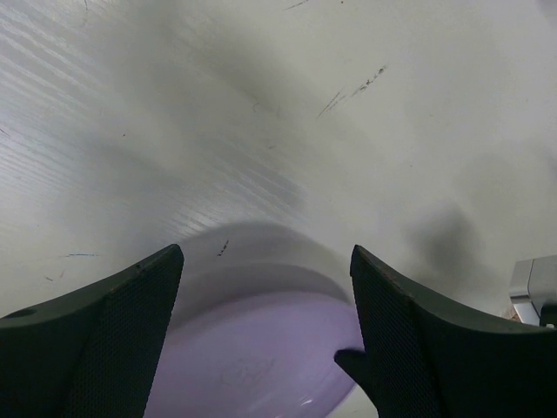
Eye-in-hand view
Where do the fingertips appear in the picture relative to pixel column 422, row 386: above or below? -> above
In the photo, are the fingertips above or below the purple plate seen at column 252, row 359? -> above
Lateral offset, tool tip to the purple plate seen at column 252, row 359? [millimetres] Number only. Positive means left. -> 13
